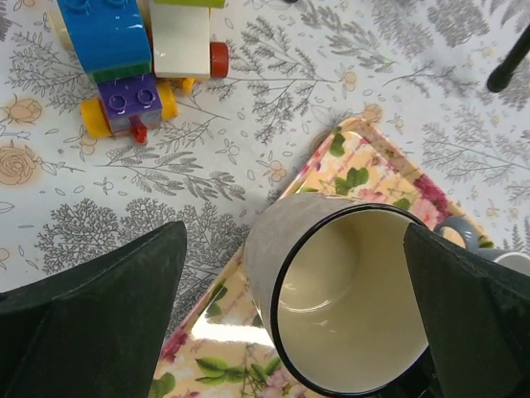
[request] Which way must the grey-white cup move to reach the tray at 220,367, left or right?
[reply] Left
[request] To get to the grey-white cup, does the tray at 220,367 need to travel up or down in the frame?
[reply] Up
